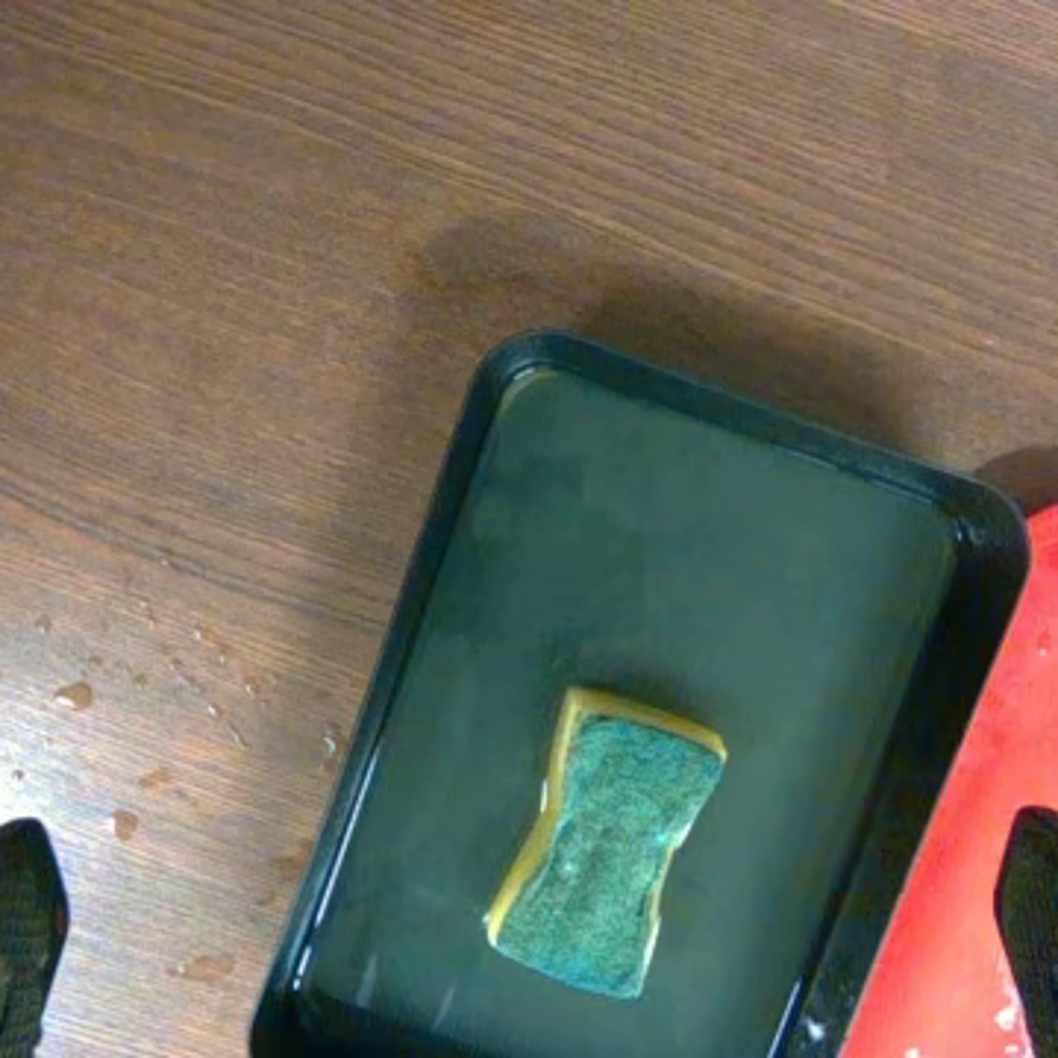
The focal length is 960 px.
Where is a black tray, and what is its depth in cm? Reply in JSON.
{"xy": [689, 556], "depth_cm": 34.2}
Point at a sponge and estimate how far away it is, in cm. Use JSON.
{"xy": [636, 762], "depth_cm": 32.1}
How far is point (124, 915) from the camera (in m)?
0.354
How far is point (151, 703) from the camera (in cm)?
35.0
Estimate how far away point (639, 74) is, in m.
0.341
